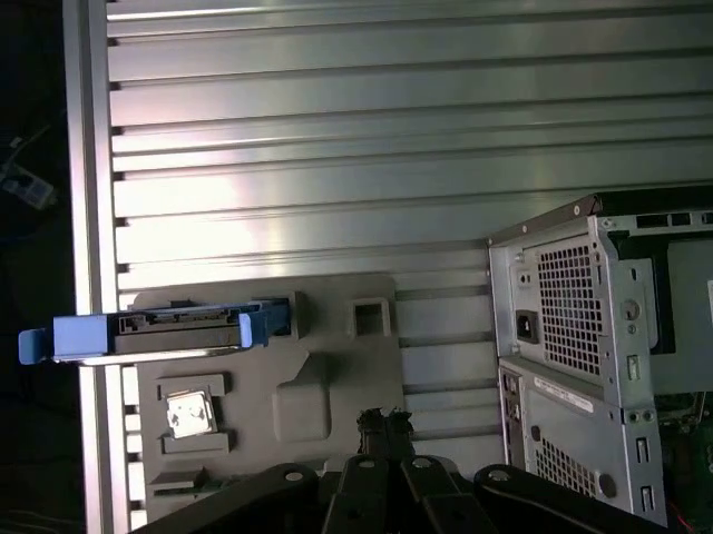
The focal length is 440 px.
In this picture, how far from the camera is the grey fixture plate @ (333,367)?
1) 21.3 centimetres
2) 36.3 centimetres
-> 2) 36.3 centimetres
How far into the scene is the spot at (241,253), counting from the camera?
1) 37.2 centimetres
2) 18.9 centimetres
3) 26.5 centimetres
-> 1) 37.2 centimetres
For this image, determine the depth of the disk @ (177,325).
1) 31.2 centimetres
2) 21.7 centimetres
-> 2) 21.7 centimetres
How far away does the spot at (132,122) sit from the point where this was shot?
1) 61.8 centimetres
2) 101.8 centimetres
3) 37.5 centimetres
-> 3) 37.5 centimetres
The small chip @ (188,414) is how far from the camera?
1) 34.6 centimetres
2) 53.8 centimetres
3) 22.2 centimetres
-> 1) 34.6 centimetres
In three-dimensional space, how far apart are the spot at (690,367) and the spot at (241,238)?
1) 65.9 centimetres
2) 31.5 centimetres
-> 2) 31.5 centimetres
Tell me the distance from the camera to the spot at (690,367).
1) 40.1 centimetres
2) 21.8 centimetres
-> 2) 21.8 centimetres
